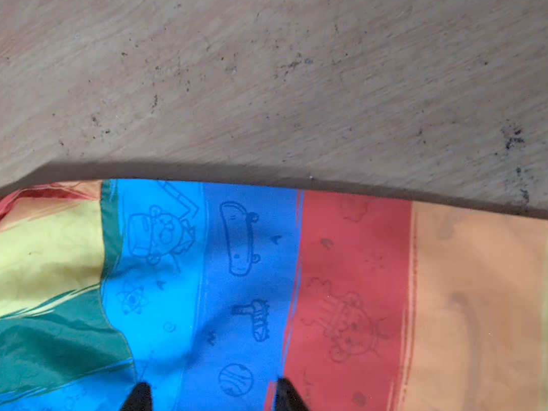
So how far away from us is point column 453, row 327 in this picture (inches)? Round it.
7in
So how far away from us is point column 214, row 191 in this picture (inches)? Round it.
7in
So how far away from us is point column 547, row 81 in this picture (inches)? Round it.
8in
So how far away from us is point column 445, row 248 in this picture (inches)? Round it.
7in
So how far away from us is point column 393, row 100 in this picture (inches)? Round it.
8in
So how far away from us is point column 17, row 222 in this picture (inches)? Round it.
7in
